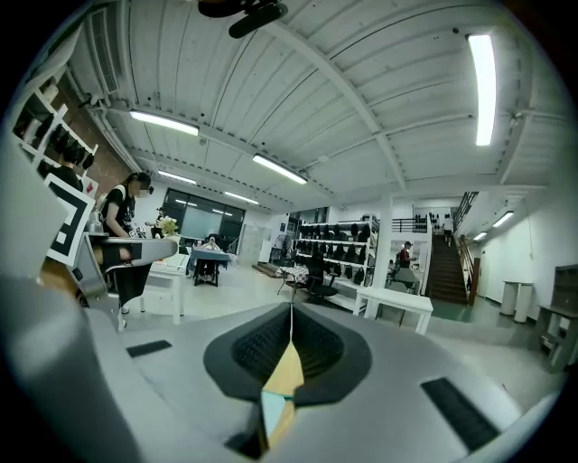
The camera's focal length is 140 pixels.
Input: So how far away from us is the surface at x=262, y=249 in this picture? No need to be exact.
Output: Approximately 570 cm.
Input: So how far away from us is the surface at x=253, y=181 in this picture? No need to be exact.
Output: Approximately 391 cm.
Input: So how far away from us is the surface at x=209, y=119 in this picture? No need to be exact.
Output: Approximately 169 cm.
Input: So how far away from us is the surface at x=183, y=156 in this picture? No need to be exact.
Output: Approximately 276 cm.
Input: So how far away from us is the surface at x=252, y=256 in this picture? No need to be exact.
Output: Approximately 555 cm.
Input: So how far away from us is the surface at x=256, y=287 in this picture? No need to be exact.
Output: Approximately 331 cm.
